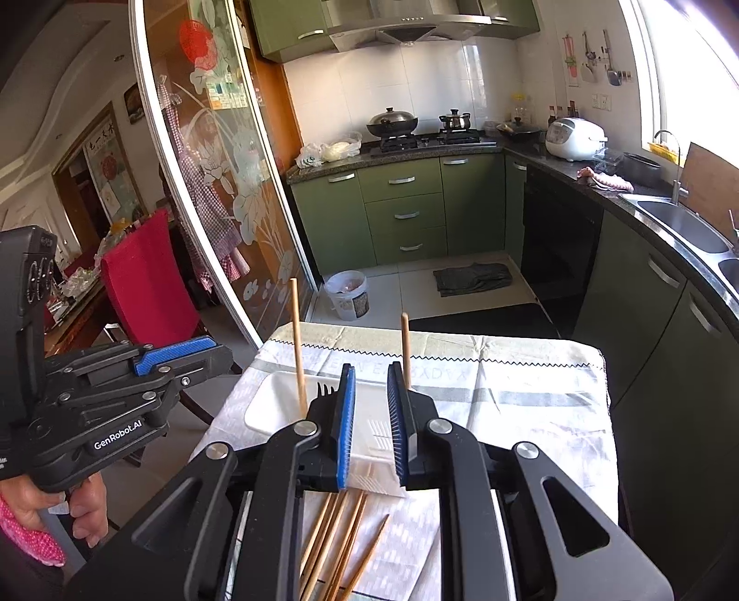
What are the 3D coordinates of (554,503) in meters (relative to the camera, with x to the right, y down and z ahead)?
(0.050, 0.053, 0.049)

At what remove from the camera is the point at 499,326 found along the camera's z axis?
1347mm

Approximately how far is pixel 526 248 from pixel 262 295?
1365 millimetres

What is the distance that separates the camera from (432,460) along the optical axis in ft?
0.233

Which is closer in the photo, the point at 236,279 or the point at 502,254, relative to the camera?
the point at 236,279

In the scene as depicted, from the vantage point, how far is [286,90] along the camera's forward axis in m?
1.527

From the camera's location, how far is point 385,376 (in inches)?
16.25

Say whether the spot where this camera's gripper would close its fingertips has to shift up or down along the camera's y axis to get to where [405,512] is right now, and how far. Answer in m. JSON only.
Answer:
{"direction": "down", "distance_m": 0.195}

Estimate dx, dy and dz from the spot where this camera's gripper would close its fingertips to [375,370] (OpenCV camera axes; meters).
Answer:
(0.011, 0.063, 0.302)

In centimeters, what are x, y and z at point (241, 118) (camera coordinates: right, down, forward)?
(-59.7, -88.9, 104.2)

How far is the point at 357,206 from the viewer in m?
1.602

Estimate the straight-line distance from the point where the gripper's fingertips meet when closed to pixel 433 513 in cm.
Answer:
23.9

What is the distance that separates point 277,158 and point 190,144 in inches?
30.37

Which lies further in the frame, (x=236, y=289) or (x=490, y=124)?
(x=490, y=124)

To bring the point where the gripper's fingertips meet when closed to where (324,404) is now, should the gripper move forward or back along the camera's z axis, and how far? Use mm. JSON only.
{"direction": "back", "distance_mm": 31}

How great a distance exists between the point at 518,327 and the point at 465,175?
2.906ft

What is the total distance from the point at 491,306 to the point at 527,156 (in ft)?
2.718

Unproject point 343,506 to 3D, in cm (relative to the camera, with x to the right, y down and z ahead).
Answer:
(-2.8, 23.5, 27.2)

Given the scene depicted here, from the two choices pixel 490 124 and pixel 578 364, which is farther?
pixel 490 124

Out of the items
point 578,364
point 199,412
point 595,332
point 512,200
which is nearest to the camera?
point 578,364

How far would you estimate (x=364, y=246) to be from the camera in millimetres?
1781

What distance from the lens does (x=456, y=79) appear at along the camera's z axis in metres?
1.459

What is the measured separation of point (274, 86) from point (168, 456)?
2.308m

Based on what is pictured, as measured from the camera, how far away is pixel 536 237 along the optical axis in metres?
1.198

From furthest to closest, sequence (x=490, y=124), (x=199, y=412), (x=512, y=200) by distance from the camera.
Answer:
(x=490, y=124)
(x=512, y=200)
(x=199, y=412)

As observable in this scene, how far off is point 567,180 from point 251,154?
4.519ft

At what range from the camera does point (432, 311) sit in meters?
1.567
